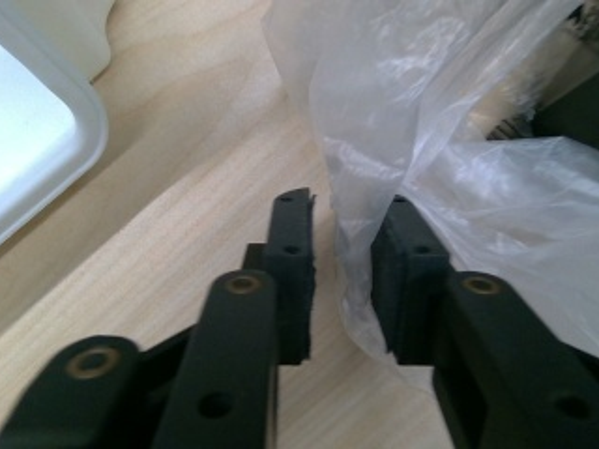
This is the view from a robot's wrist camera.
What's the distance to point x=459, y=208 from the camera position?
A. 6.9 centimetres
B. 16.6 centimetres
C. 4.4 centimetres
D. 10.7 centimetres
D
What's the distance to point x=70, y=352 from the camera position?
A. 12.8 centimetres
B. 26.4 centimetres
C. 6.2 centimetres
C
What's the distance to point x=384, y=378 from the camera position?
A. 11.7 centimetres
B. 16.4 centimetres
A
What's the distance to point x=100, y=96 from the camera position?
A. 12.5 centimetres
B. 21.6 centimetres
A
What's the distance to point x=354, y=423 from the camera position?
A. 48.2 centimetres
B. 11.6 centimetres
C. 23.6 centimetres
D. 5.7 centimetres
B
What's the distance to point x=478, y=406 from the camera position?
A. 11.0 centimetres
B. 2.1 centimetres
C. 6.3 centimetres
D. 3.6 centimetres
C
